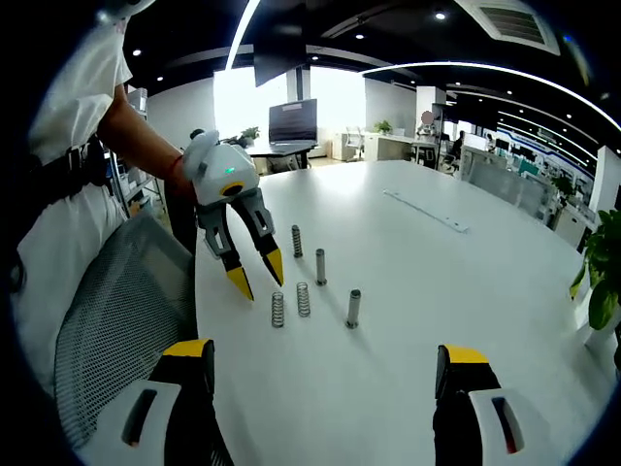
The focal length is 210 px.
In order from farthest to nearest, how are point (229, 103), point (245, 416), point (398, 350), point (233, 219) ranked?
1. point (229, 103)
2. point (233, 219)
3. point (398, 350)
4. point (245, 416)

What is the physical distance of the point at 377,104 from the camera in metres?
4.282

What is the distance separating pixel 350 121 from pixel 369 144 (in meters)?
1.167

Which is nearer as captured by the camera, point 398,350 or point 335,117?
point 398,350

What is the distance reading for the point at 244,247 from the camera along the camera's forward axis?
1.296 ft

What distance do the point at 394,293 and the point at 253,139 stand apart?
332.8 centimetres

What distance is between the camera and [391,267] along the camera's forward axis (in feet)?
1.095

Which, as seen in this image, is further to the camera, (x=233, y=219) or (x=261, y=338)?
(x=233, y=219)

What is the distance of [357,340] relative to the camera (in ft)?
0.740

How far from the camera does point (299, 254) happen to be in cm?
36.3

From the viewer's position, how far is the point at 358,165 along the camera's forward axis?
0.972 metres

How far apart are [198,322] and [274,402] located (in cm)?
15.5

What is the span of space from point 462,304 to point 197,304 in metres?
0.408

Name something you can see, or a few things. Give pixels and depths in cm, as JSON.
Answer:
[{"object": "end pin", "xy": [295, 241], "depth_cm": 34.8}]

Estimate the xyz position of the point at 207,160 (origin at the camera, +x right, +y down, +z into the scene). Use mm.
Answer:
(-114, -89, 174)

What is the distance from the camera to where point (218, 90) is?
278.8 centimetres

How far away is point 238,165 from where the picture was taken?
7.30 inches

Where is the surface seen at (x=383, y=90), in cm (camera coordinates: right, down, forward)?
(172.1, -422.2, 413.4)
